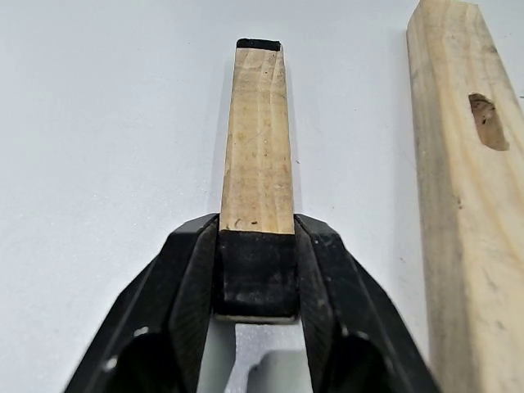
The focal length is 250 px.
<question>What gripper opening do I need for the loose crossbar at pixel (258, 139)?</question>
<answer>0.028 metres</answer>
